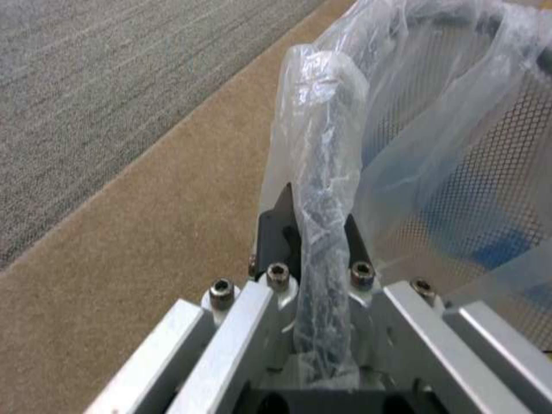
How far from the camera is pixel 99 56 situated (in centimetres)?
54.2

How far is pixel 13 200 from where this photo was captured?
0.37 meters

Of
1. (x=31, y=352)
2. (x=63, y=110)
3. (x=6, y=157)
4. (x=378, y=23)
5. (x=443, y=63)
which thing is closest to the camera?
(x=378, y=23)

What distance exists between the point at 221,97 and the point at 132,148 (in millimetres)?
191

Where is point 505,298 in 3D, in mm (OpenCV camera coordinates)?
(161, 48, 197)

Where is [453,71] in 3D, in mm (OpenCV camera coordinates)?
(102, -60, 162)

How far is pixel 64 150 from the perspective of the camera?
0.43 metres

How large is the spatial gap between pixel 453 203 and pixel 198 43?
1.972ft

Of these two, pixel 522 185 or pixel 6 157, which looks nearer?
pixel 522 185

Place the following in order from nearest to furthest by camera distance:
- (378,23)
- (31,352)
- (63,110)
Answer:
(378,23), (31,352), (63,110)

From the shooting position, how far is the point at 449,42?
0.509 feet

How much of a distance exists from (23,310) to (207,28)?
21.94 inches

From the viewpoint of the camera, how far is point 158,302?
0.35 m

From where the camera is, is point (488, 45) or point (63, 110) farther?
point (63, 110)

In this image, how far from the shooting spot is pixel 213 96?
0.56 m

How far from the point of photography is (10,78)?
0.47m

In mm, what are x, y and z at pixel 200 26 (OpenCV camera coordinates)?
(-186, -330, 667)

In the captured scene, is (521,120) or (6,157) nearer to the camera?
(521,120)

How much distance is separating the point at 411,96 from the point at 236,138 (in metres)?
0.39

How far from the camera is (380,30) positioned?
0.14m

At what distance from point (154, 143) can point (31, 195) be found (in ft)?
0.58

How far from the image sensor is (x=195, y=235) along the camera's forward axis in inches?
16.15

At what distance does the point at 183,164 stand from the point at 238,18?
409mm
